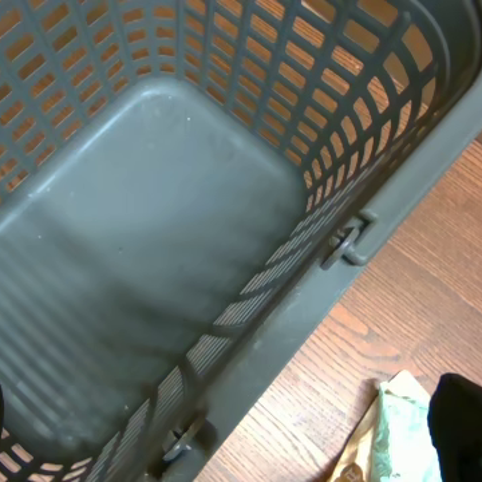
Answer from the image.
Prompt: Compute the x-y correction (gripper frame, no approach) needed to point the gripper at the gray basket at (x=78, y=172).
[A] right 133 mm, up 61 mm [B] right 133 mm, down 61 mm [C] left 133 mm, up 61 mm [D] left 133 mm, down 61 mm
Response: [D]

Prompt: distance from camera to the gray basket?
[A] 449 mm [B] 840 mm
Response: [A]

